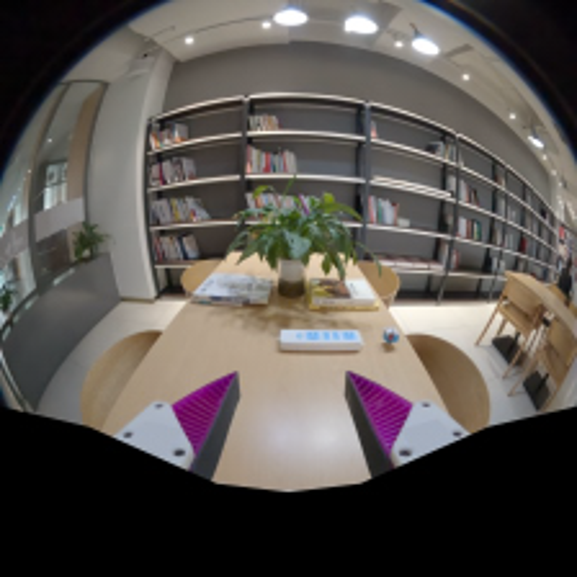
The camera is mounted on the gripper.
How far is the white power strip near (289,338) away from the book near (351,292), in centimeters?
29.8 centimetres
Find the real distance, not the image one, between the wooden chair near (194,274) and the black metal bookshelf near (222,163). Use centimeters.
149.6 centimetres
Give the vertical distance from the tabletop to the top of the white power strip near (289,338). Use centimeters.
3.2 centimetres
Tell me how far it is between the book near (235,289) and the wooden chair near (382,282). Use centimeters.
75.1 centimetres
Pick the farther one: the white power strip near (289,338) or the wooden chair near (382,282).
the wooden chair
